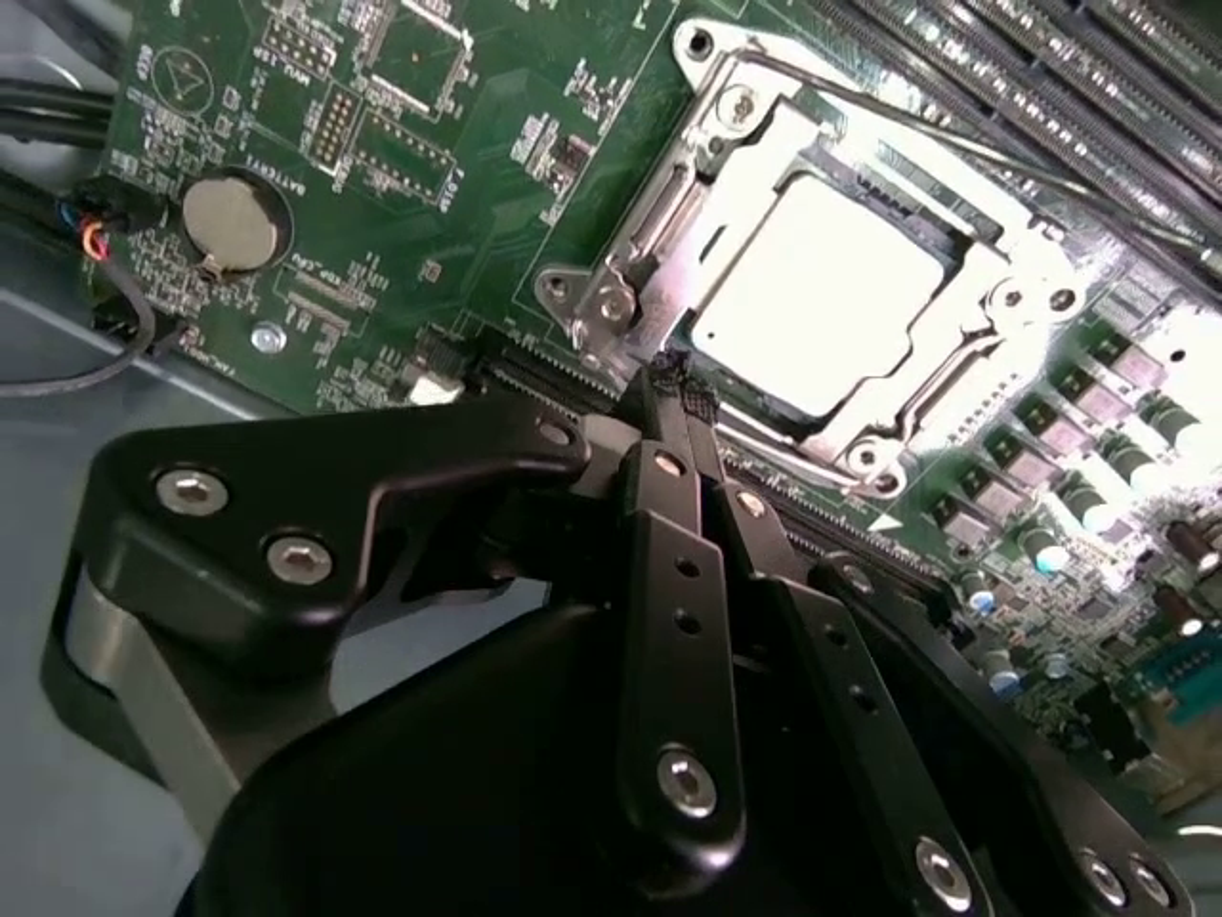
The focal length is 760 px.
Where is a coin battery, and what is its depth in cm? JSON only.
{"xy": [233, 218], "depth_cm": 15.8}
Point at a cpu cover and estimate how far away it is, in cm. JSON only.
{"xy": [1003, 289], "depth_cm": 15.5}
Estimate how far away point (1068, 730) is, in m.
0.23
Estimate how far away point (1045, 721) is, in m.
0.23
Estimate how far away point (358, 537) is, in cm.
7.7
